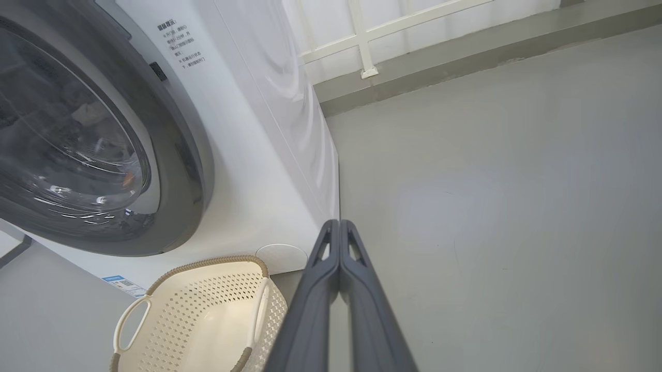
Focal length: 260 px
is the camera less than 2000 mm away from the white railing located at (362, 42)
yes

At what distance from the camera does the basket located at (207, 315) appear in mm? Tell me briefly.
The depth is 548 mm.

ok so point (373, 193) and point (494, 34), which one is further away from the camera in this shot
Tell me briefly.
Probably point (494, 34).

Which is nearer to the camera, would you say: point (490, 261) or point (425, 39)? Tell me briefly.
Closer: point (490, 261)

How far away from the viewer does point (129, 204) sit in mm? Tell me briefly.
The camera is 387 mm from point (129, 204).

